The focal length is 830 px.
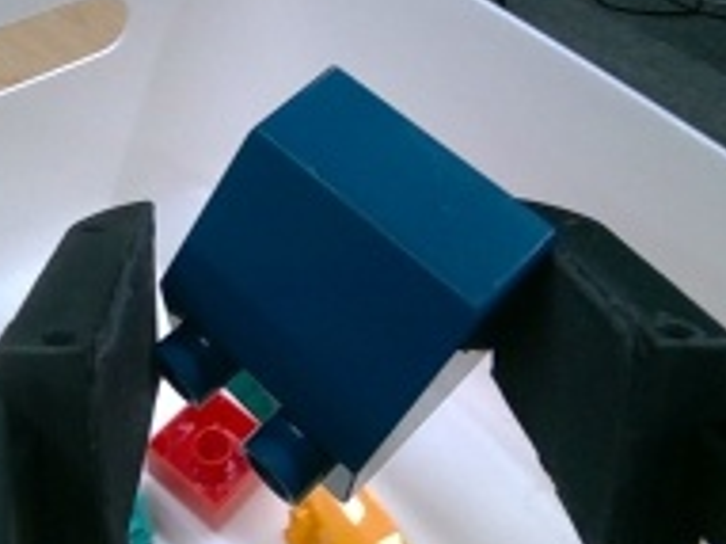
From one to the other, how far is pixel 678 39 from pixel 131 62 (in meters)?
1.684

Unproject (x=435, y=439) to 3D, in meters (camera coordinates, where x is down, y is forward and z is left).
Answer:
(0.060, 0.312, -0.025)

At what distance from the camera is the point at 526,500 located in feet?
0.996

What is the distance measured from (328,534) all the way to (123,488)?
18.7cm

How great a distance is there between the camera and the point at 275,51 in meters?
0.297

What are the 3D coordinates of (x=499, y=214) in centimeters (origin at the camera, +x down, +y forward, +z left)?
(-0.6, 8.9, -1.4)

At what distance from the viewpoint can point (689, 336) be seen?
0.077 m

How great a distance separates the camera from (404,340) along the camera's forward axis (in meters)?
0.086

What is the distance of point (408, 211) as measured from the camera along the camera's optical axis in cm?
8.6

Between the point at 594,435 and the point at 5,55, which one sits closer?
the point at 594,435

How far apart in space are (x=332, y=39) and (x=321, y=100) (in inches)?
7.78

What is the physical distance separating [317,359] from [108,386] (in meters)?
0.026

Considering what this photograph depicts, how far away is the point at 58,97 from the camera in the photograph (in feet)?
0.938

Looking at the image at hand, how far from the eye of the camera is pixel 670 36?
1.763m

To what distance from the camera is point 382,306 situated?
86 mm

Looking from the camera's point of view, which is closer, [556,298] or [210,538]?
[556,298]

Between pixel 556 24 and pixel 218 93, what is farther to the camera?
pixel 556 24
